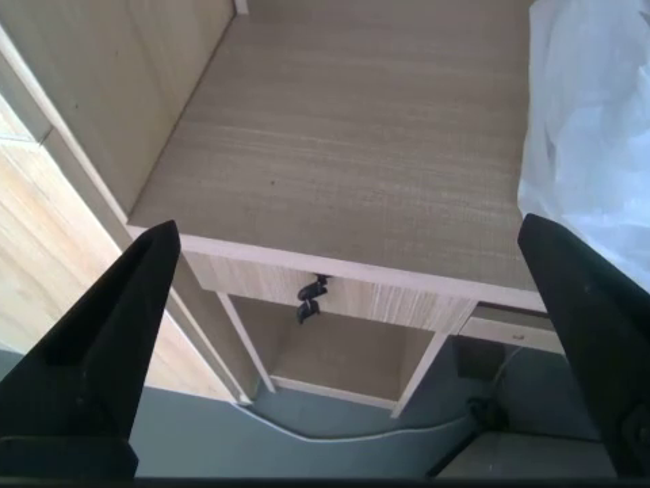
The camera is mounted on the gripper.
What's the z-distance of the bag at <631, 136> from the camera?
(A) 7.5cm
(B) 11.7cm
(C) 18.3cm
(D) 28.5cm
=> D
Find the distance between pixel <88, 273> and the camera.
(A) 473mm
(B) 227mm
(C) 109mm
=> A
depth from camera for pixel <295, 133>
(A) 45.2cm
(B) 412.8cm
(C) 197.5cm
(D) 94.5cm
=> A
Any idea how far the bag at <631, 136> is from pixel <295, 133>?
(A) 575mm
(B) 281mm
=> B
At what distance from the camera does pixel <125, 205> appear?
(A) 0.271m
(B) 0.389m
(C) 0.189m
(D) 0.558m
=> B
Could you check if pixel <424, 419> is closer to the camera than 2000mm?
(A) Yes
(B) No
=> A
